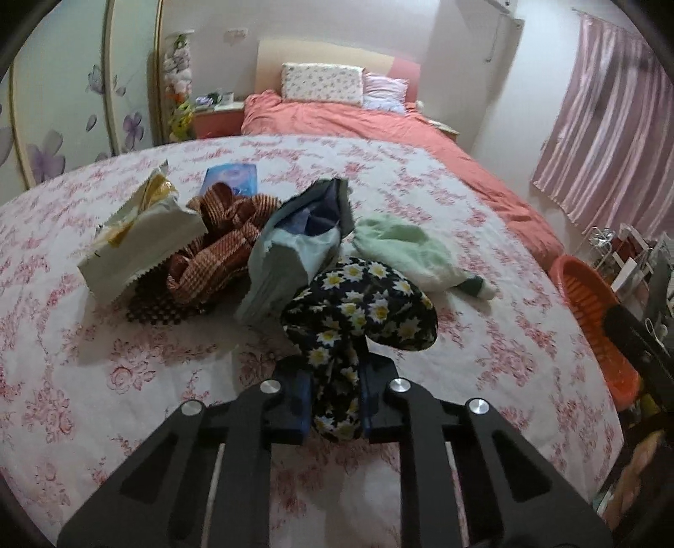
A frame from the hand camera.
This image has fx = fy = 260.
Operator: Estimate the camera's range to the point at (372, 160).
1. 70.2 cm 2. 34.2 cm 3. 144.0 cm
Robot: 2
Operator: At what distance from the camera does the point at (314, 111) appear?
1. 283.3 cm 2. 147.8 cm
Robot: 2
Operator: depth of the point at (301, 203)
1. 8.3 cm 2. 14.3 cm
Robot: 2
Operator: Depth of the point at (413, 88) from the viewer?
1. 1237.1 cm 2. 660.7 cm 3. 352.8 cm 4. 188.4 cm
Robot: 4
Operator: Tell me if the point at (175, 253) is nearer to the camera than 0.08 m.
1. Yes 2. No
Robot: 2
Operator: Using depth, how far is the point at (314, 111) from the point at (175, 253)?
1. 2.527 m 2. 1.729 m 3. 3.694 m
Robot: 2
